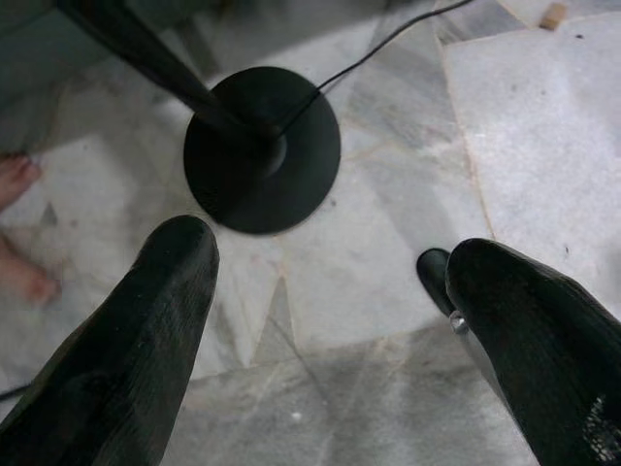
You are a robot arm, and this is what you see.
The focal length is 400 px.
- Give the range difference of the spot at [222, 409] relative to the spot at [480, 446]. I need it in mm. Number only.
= 113
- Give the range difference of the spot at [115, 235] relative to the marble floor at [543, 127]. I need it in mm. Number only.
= 205
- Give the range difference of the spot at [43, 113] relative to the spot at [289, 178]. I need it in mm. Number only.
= 208
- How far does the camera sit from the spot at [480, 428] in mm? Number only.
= 609
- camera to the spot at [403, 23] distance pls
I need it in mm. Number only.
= 636
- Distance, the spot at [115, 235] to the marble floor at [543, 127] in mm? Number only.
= 797
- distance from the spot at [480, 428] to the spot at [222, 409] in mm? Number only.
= 445
